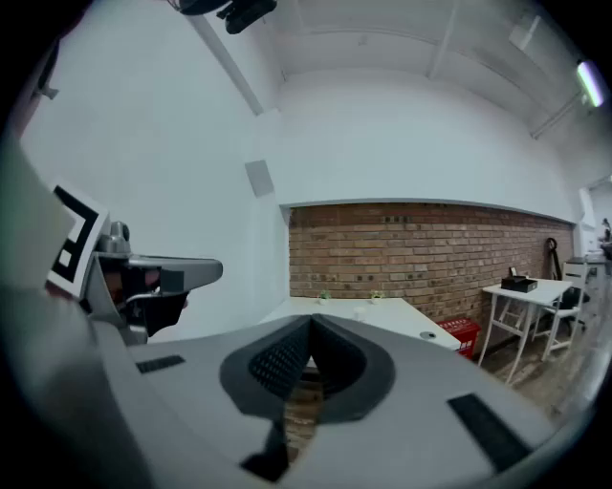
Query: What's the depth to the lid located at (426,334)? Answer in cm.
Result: about 40.4 cm
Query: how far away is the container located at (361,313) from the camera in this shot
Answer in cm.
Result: about 55.7 cm
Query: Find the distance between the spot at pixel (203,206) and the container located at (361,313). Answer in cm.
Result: about 84.4 cm
